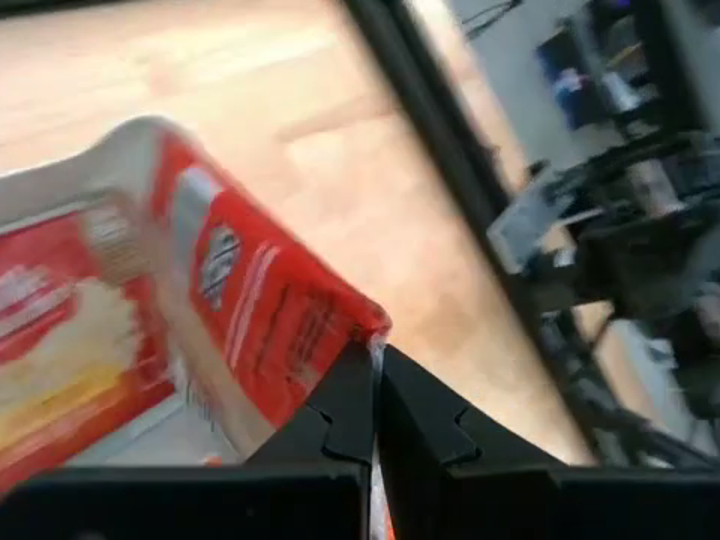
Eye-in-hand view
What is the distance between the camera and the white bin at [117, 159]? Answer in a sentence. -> It's 21.5 centimetres away.
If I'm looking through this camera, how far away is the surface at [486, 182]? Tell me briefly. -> 49.4 centimetres from the camera.
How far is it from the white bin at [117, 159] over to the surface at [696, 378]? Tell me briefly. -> ~29.7 centimetres
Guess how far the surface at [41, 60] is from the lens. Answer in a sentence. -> That's 25.1 centimetres.
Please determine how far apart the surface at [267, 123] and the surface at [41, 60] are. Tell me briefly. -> Just about 14.4 centimetres.
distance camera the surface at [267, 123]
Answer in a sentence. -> The depth is 34.6 centimetres.
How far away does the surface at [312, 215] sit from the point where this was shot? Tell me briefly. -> Around 35.4 centimetres.
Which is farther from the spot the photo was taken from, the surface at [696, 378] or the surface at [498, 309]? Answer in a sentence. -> The surface at [498, 309] lies farther out.
